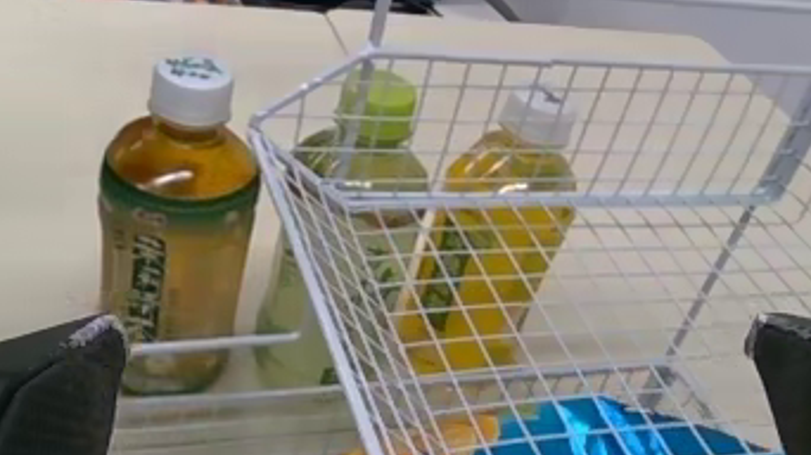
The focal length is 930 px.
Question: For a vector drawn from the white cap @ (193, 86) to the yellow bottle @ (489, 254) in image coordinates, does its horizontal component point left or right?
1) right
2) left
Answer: 1)

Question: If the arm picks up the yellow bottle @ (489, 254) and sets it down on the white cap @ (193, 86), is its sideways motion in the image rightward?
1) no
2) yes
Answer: 1)

